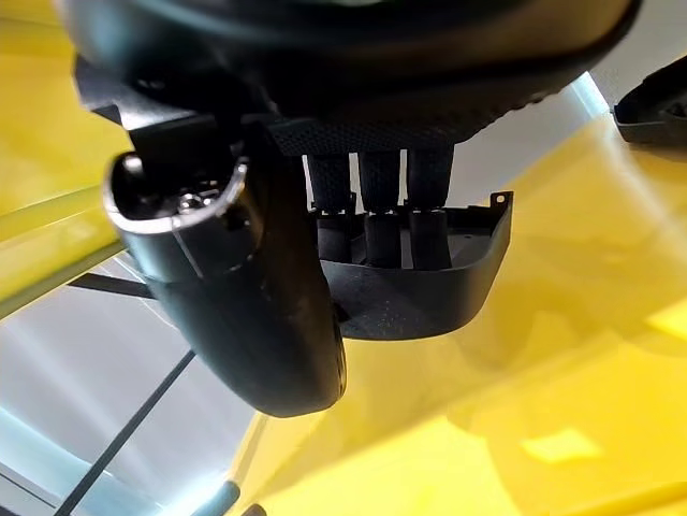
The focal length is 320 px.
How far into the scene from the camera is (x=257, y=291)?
0.197 feet

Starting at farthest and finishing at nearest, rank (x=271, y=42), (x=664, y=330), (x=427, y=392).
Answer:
(x=427, y=392), (x=664, y=330), (x=271, y=42)

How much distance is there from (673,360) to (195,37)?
23.9cm

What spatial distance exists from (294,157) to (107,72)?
0.033m

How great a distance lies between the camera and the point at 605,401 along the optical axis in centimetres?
17.5

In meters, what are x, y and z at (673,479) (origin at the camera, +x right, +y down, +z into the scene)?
(0.142, 0.091, 0.134)

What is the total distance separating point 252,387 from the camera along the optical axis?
7.7 centimetres

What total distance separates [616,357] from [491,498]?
108mm

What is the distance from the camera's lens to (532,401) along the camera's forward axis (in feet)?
0.672

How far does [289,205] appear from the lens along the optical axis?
0.064 metres

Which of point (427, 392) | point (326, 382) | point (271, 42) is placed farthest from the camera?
point (427, 392)

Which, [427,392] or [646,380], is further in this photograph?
[427,392]

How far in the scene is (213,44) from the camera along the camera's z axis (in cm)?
4.0

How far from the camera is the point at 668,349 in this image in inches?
6.69

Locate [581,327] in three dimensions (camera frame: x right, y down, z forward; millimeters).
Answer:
(159, 39, 216)

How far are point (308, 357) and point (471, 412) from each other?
20.2cm

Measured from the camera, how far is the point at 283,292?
6.3cm

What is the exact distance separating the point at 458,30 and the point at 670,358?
21.5cm

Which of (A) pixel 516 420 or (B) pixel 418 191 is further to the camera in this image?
(A) pixel 516 420

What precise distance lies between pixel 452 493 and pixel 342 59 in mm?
241

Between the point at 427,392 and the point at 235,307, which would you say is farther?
the point at 427,392

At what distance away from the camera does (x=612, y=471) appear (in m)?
0.152

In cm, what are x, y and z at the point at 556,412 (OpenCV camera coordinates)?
(12.6, 8.4, 19.0)
